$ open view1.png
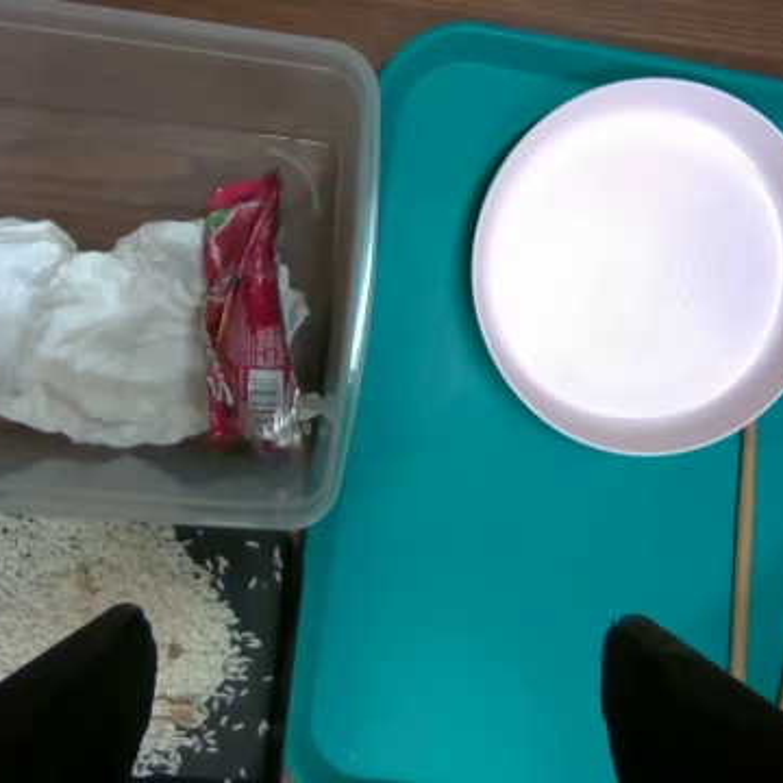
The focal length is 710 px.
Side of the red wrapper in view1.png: left.
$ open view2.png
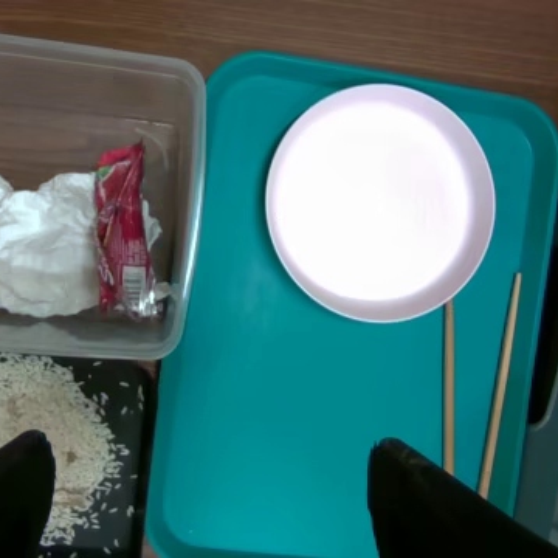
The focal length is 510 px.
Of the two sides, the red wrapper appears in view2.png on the left.
